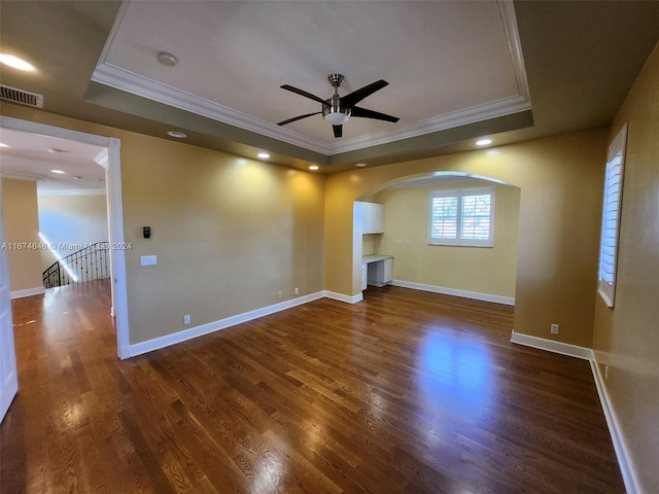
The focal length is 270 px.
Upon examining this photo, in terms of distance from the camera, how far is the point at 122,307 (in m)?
3.17

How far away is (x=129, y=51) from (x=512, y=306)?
6.56 m

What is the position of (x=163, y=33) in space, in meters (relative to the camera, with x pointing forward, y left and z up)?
(1.96, 1.21, 1.55)

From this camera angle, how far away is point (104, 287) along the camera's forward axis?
6.62 m

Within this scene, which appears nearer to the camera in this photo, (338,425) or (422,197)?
(338,425)

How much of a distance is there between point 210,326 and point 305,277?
79.7 inches

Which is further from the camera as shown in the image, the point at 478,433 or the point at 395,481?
the point at 478,433

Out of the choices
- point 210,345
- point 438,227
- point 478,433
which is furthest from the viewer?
point 438,227

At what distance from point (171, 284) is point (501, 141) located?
466 centimetres

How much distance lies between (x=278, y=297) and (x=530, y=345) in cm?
387

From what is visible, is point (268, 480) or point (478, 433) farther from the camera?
point (478, 433)

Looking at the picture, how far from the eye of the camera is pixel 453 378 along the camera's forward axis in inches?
111

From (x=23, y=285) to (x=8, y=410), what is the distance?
5.24m

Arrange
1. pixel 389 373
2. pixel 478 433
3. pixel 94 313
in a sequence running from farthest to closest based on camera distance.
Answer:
pixel 94 313 → pixel 389 373 → pixel 478 433

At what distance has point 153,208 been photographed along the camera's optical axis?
3.35 metres

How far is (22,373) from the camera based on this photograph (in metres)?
2.83

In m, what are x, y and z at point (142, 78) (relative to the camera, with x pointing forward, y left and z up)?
(2.55, 1.77, 1.59)

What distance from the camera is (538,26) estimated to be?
4.73 ft

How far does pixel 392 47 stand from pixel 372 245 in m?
5.52

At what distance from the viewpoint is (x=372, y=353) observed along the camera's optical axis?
336 cm

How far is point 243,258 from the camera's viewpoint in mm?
4387

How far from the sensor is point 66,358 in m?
3.17

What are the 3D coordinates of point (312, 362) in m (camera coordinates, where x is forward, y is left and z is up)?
(3.14, 0.20, -1.35)
